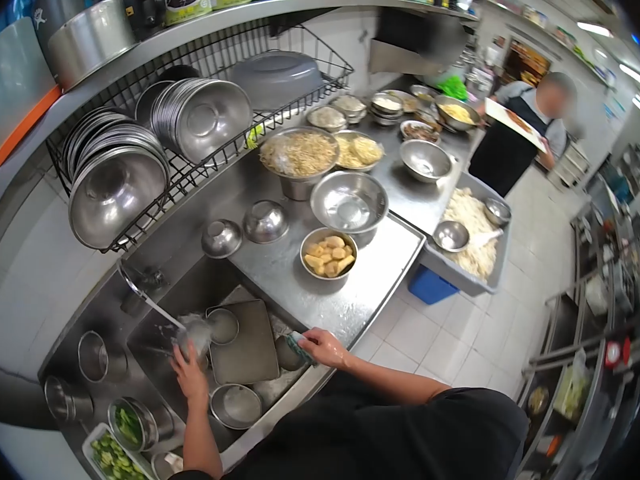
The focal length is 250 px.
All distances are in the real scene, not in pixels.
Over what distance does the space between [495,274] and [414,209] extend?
50.8 cm

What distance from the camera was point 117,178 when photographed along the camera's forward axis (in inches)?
11.42

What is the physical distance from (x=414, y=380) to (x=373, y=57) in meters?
1.483

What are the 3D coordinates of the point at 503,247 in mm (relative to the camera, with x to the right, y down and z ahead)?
(918, 48, 975)

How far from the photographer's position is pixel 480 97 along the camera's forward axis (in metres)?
1.554

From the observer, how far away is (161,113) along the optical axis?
1.024ft

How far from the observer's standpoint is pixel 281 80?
49.9 centimetres

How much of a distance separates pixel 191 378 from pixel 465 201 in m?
1.387

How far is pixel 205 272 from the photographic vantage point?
900mm

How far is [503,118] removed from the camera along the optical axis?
34.36 inches

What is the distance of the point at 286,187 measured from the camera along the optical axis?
0.914 metres

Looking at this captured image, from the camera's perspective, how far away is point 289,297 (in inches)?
28.69

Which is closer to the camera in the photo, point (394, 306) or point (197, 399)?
point (197, 399)

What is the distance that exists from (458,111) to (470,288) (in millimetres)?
1000

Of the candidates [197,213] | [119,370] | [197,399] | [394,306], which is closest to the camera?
[197,399]

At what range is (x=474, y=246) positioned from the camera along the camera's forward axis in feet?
3.230

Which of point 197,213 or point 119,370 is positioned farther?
point 197,213

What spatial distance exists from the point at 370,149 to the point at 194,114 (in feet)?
2.174

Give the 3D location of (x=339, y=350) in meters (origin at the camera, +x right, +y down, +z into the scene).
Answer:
(0.046, 0.252, 0.523)

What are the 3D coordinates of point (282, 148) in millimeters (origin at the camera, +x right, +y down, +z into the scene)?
(-117, -287, 730)

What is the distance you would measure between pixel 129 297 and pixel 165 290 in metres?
0.148

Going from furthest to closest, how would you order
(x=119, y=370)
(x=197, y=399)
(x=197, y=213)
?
1. (x=197, y=213)
2. (x=119, y=370)
3. (x=197, y=399)
